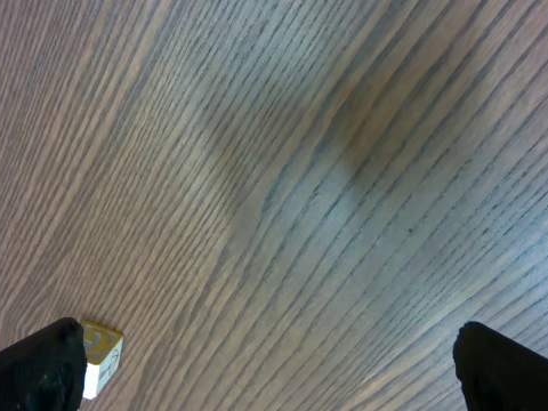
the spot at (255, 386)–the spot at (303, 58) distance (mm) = 206
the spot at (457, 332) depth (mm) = 208
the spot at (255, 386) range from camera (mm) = 248
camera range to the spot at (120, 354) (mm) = 257
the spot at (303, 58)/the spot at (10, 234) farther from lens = spot at (10, 234)
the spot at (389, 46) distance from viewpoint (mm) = 165
